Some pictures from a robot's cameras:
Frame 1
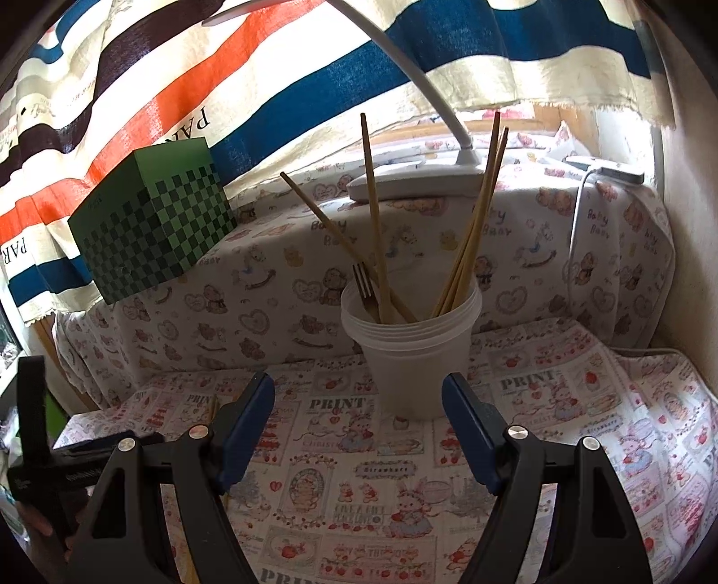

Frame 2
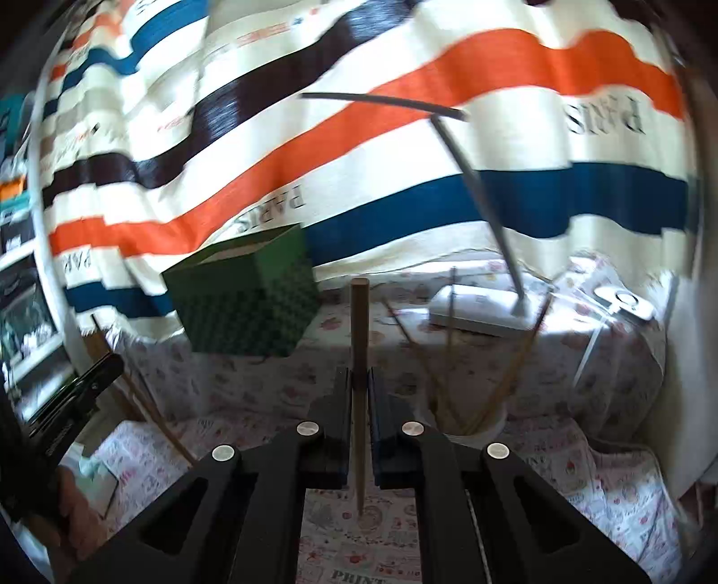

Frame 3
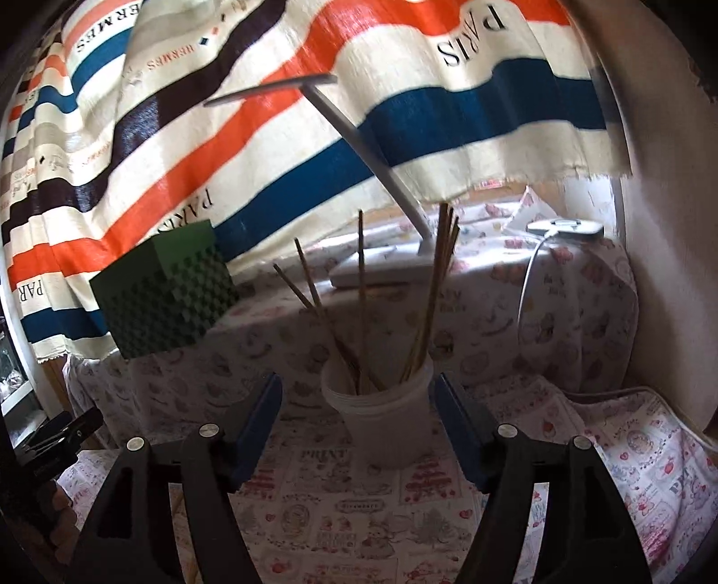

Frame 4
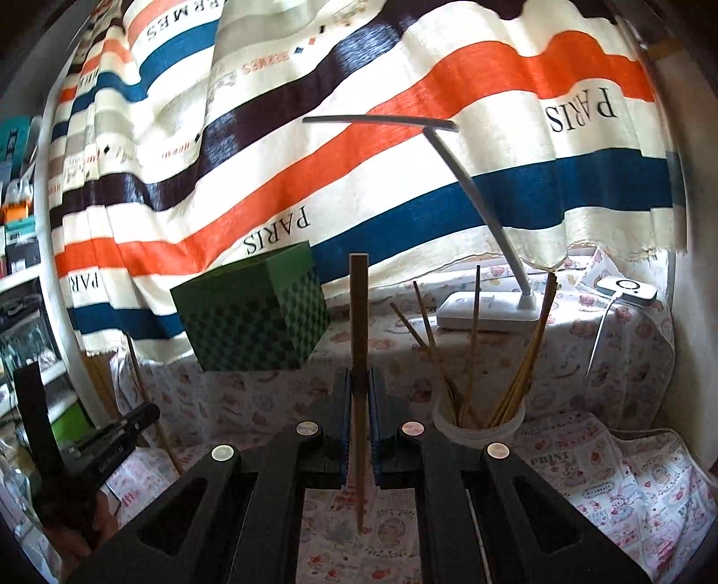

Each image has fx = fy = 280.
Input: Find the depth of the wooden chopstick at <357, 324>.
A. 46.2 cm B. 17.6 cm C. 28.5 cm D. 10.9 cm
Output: D. 10.9 cm
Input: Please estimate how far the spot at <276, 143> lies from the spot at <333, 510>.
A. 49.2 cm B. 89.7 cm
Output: A. 49.2 cm
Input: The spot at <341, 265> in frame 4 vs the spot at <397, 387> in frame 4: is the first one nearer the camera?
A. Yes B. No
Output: B. No
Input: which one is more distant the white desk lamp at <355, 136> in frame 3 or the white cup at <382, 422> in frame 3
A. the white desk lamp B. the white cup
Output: A. the white desk lamp
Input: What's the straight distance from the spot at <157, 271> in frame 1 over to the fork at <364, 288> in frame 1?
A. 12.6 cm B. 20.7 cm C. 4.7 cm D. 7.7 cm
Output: B. 20.7 cm
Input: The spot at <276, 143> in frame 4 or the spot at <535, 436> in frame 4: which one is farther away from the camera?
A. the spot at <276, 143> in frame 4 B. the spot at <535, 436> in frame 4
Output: A. the spot at <276, 143> in frame 4
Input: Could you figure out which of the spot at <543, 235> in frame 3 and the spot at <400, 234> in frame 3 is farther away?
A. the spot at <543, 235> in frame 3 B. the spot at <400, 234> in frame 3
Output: B. the spot at <400, 234> in frame 3
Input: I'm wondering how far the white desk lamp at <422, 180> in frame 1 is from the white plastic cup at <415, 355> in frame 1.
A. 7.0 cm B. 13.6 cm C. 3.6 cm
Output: B. 13.6 cm
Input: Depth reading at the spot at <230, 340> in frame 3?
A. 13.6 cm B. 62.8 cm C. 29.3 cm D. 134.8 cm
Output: C. 29.3 cm
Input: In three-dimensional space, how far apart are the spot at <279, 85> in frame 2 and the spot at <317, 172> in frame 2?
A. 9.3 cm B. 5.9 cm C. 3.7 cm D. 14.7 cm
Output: D. 14.7 cm
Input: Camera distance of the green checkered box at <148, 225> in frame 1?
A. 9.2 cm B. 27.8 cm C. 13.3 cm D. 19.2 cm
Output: D. 19.2 cm
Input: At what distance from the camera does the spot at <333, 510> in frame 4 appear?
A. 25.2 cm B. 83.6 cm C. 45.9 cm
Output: A. 25.2 cm
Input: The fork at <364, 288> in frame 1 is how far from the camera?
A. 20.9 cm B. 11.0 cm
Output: A. 20.9 cm
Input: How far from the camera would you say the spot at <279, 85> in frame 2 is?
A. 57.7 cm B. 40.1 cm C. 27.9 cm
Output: C. 27.9 cm
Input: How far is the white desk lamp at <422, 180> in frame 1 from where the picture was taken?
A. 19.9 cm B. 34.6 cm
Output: A. 19.9 cm
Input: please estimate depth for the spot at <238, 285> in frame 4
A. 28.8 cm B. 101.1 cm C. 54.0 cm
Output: A. 28.8 cm
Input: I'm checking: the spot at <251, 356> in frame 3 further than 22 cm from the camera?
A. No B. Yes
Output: B. Yes
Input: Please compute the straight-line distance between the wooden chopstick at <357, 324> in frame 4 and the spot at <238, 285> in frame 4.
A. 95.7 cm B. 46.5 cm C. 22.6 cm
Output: C. 22.6 cm
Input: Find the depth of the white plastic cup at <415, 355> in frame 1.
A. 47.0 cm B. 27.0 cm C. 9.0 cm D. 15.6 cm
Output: D. 15.6 cm
